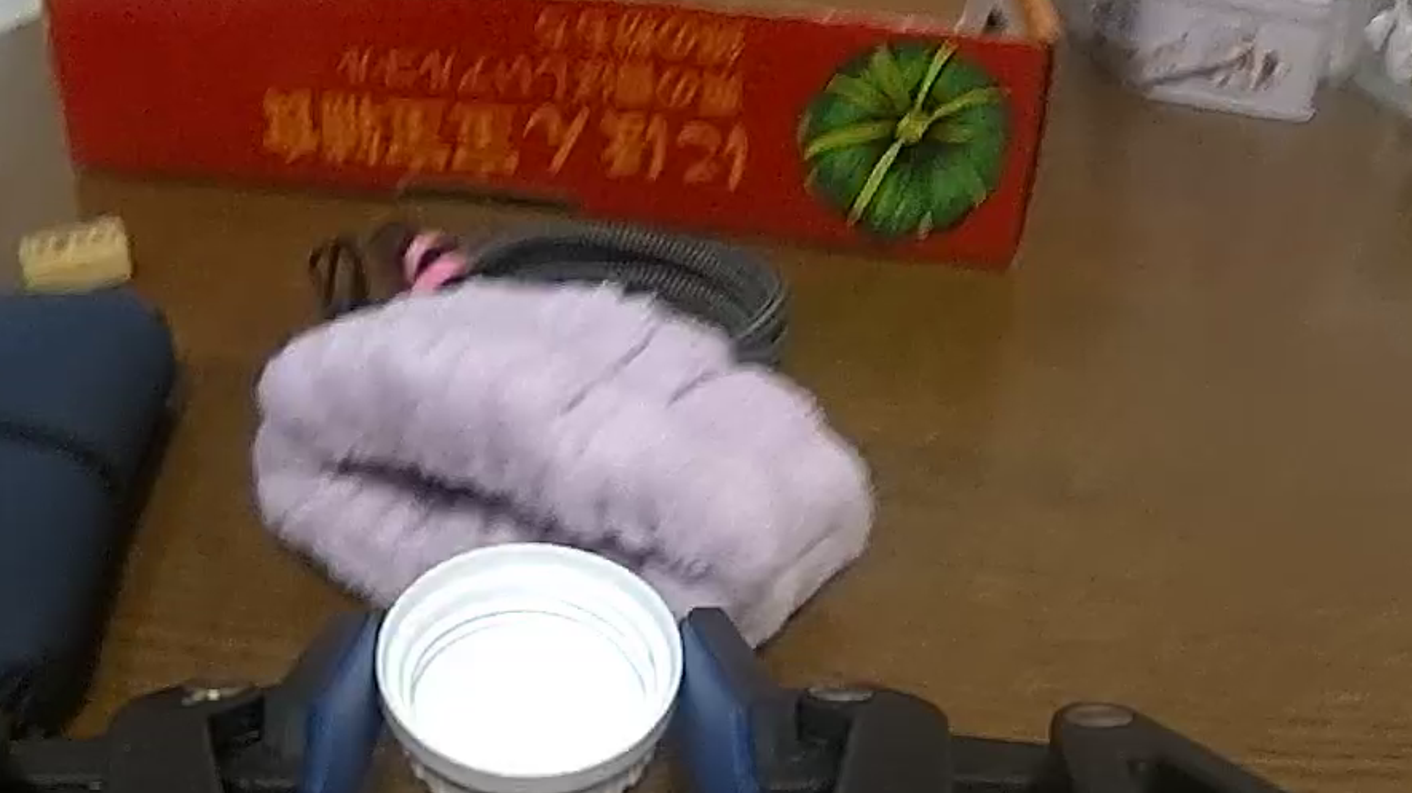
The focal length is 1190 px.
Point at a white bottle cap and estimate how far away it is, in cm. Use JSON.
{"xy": [524, 685], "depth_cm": 13.0}
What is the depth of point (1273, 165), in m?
0.416
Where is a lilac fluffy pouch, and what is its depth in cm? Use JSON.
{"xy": [552, 445], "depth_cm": 17.7}
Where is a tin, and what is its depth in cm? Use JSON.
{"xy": [1222, 31], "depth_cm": 46.2}
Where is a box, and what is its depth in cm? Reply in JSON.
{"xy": [552, 126], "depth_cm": 34.2}
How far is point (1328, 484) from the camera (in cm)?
23.3
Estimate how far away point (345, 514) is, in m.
0.199
